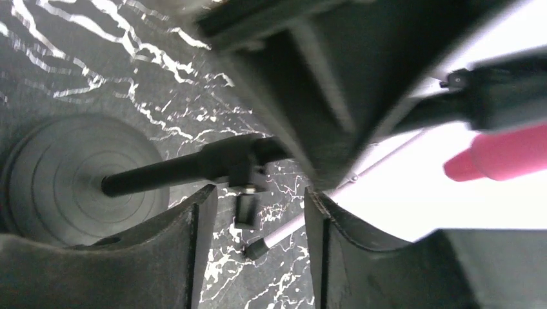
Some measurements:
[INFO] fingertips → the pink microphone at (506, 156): 132 mm
